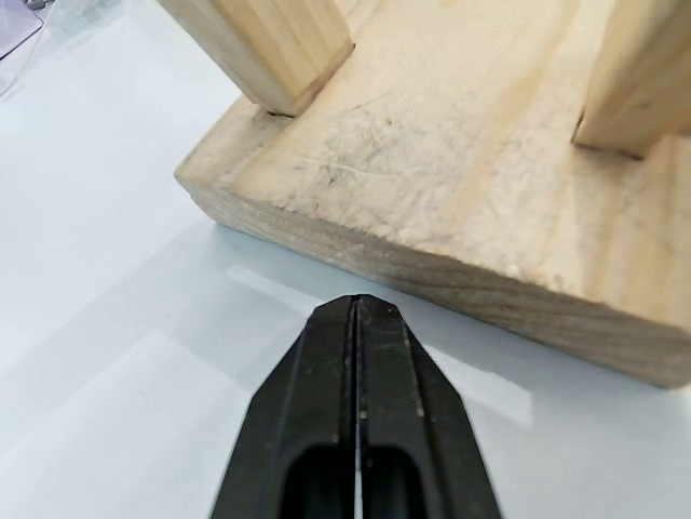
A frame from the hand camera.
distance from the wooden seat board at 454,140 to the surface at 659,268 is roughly 5.4 cm
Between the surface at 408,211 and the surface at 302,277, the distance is 4.7 cm.
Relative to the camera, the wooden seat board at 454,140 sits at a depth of 8.8 cm.
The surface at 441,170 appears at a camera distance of 8.5 cm.
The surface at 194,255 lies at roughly 13.0 cm from the camera.
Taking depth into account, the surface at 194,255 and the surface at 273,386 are 8.8 cm apart.
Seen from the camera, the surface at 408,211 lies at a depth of 8.2 cm.
